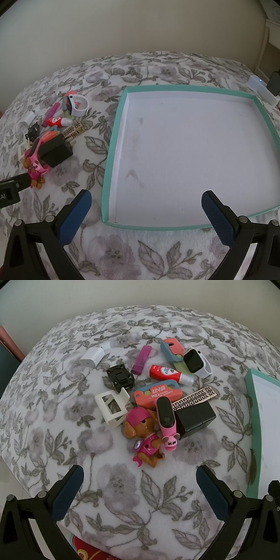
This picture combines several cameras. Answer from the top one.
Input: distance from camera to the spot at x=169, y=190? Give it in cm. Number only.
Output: 15.5
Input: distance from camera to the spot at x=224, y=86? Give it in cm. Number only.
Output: 26.6
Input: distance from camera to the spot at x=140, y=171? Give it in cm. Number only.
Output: 17.5
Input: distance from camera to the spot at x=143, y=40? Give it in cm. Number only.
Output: 41.8
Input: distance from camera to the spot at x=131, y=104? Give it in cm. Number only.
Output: 25.2
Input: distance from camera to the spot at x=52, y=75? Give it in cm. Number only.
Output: 49.8
